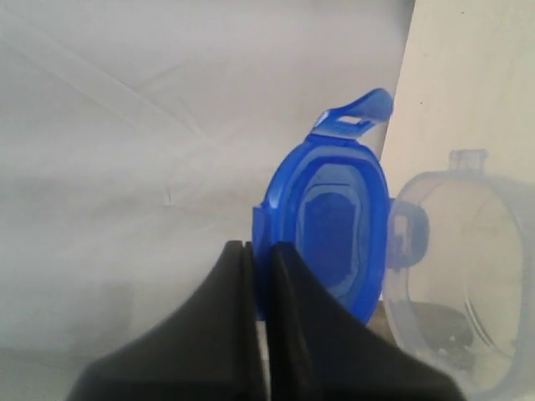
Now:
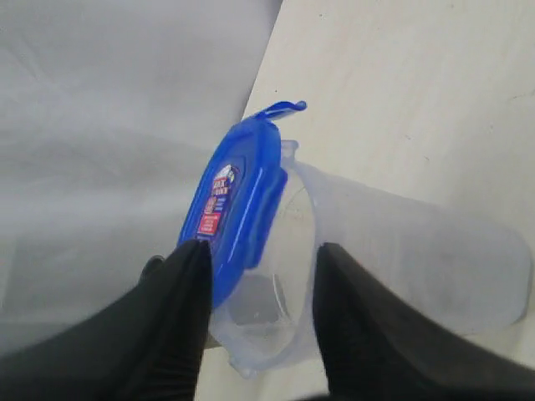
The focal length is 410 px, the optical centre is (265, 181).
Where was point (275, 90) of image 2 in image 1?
[420, 103]
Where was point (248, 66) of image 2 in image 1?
[385, 84]
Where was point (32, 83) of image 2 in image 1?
[193, 141]
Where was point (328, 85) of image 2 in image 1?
[486, 85]
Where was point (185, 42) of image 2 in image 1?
[319, 75]
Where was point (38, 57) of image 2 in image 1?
[196, 117]
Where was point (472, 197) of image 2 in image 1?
out of view
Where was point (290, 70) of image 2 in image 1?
[435, 78]
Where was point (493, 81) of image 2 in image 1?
out of view
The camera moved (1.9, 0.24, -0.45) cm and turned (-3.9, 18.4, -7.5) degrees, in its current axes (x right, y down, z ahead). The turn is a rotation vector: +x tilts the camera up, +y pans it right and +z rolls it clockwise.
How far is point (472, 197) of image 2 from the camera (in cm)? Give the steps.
Match in image 1: out of view, so can't triangulate
Depth ≈ 26.3 cm
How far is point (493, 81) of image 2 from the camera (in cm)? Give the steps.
Match in image 1: out of view, so can't triangulate
Depth ≈ 26.2 cm
